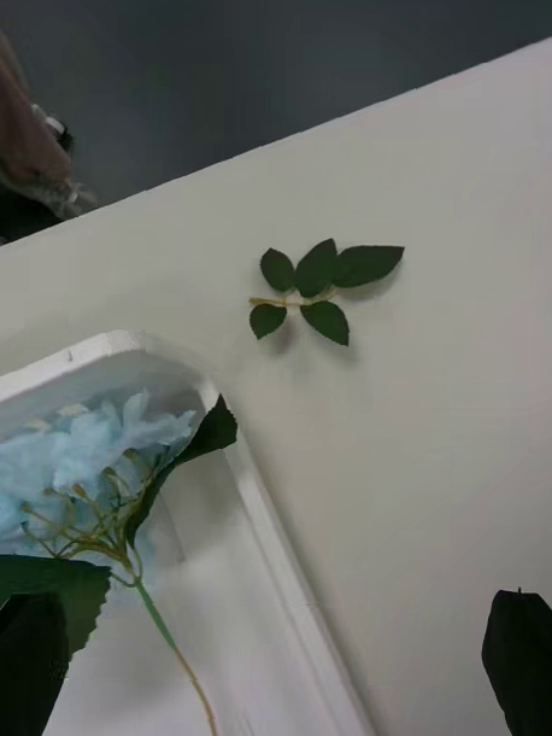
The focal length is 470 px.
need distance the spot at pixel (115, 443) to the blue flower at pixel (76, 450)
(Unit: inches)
0.8
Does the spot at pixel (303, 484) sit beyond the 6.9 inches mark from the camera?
Yes
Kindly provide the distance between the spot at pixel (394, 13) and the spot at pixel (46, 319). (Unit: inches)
65.8
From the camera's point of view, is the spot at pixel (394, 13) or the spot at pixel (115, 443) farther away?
spot at pixel (394, 13)
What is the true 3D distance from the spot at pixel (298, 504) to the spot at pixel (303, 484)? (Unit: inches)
0.6
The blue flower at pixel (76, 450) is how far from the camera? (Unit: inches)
10.3
